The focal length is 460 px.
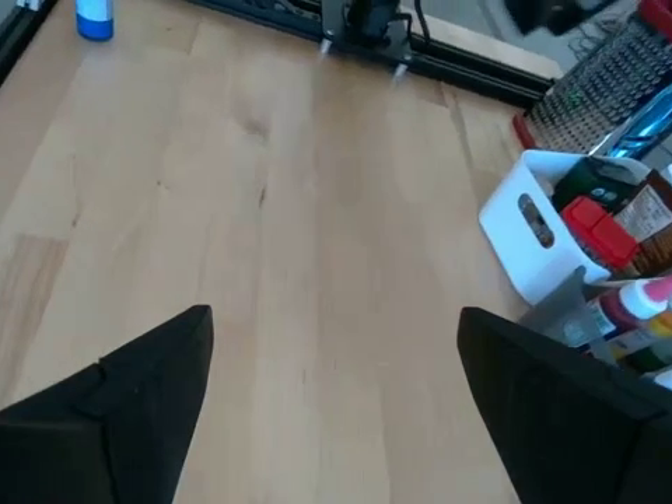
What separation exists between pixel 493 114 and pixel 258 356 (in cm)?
50.0

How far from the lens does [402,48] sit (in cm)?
60.5

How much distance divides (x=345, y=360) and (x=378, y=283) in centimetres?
8.2

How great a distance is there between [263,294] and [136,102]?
0.734 ft

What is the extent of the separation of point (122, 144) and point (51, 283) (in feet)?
0.467

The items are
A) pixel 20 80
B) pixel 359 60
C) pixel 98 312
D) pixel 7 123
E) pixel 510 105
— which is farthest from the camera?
pixel 510 105

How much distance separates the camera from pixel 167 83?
0.437 meters

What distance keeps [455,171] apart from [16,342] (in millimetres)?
454

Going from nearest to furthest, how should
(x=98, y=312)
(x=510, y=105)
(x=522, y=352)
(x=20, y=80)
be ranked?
(x=522, y=352) → (x=98, y=312) → (x=20, y=80) → (x=510, y=105)

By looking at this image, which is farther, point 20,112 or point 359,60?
point 359,60

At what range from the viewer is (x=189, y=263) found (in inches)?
13.21

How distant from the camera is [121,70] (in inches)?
16.64

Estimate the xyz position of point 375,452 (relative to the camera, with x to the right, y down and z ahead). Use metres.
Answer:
(0.027, 0.136, 0.311)

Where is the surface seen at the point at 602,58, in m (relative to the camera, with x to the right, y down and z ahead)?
(0.311, -0.227, 0.555)

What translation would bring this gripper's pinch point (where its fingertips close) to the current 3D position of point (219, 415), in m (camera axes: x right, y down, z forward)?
(-0.075, 0.086, 0.174)

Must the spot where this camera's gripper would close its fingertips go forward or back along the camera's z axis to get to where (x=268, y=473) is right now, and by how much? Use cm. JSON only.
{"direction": "forward", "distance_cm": 16.7}

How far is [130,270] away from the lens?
1.032 ft

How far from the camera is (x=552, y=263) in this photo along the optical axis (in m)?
0.416

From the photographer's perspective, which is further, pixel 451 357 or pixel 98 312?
pixel 451 357

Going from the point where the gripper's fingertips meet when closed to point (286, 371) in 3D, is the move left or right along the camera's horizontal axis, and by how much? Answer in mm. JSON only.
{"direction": "left", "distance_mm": 36}

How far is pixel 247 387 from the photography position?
0.989 feet

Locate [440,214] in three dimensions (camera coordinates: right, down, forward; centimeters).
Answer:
(10.6, -3.8, 47.8)

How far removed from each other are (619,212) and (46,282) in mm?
504

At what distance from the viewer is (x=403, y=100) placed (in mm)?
579

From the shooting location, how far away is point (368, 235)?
42.3cm

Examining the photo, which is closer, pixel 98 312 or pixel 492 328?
pixel 492 328

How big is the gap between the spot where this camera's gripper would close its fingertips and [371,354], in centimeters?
25.3
